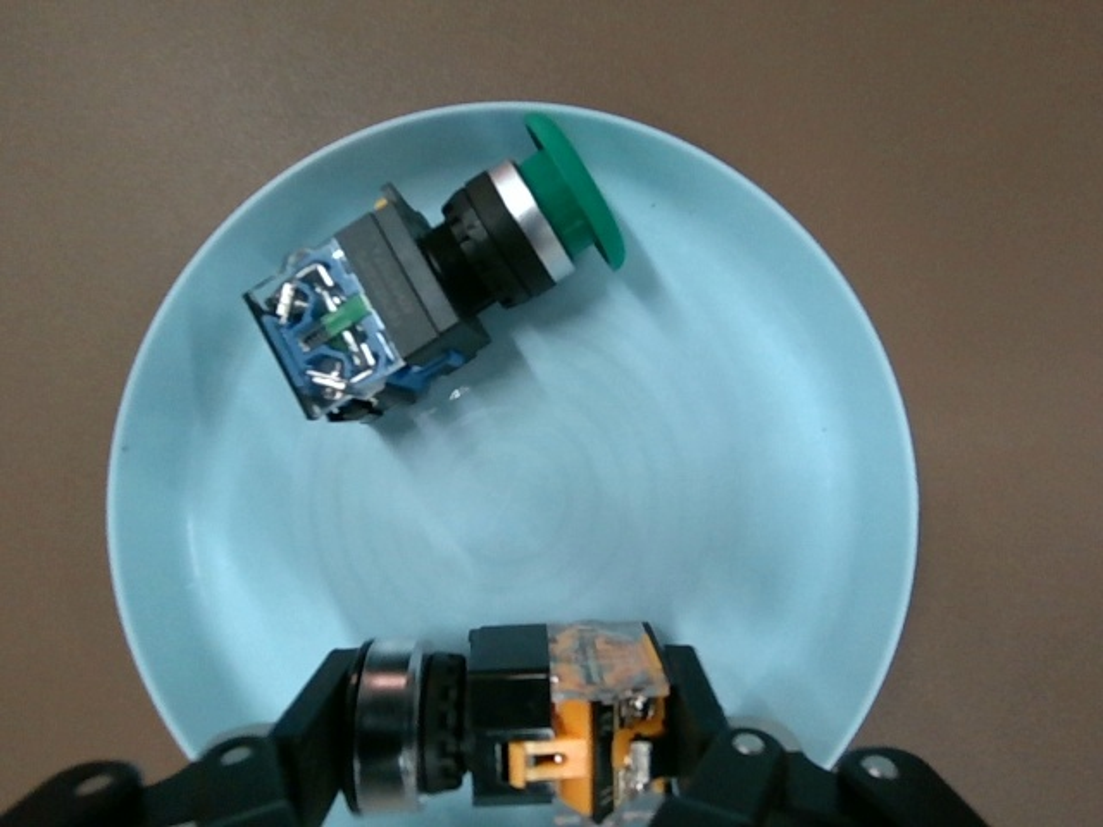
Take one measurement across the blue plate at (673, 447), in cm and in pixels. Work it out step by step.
True size ≈ 18.1 cm
Edge pixels: (118, 425), (909, 436)
Size in the image = √((909 − 118)² + (436 − 425)²) = 791 px
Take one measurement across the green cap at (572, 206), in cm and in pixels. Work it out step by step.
True size ≈ 3.5 cm
Edge pixels: (525, 123), (603, 258)
Size in the image = √((603 − 525)² + (258 − 123)²) = 156 px
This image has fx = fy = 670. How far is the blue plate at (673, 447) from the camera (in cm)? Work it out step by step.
Distance from the camera = focal length × true size ÷ size in the image = 670 × 18.1 ÷ 791 = 15.3 cm
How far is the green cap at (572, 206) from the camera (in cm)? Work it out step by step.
Distance from the camera = focal length × true size ÷ size in the image = 670 × 3.5 ÷ 156 = 15.0 cm
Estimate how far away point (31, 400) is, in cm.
18.1
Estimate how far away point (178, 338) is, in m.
0.162
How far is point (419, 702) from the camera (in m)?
0.130
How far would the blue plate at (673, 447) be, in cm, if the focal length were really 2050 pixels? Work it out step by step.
Distance from the camera = focal length × true size ÷ size in the image = 2050 × 18.1 ÷ 791 = 46.9 cm
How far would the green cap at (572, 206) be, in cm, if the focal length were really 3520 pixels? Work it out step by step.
Distance from the camera = focal length × true size ÷ size in the image = 3520 × 3.5 ÷ 156 = 79.0 cm
